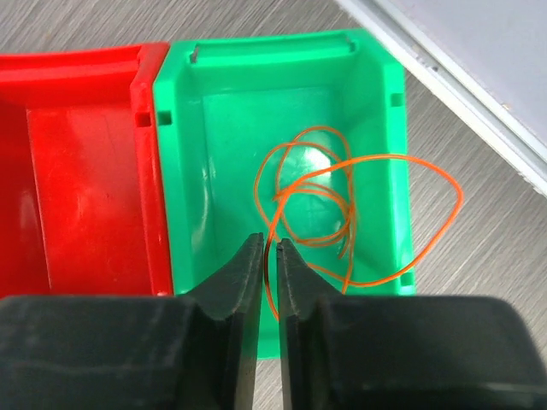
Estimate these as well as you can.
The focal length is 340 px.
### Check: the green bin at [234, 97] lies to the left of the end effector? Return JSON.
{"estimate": true}

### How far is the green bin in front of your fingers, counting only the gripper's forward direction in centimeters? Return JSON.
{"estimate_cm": 12.3}

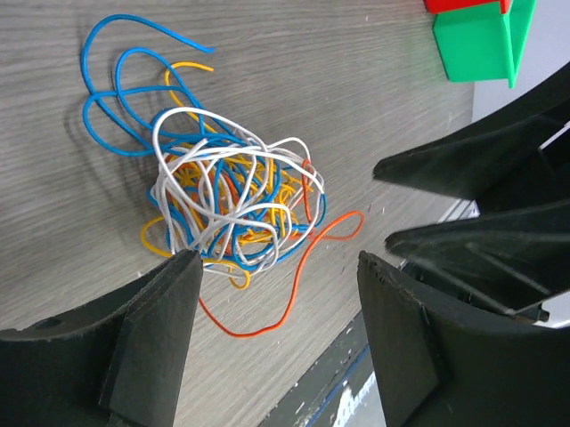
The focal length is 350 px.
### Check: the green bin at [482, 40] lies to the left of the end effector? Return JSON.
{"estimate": false}

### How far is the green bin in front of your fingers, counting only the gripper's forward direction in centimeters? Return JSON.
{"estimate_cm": 32.8}

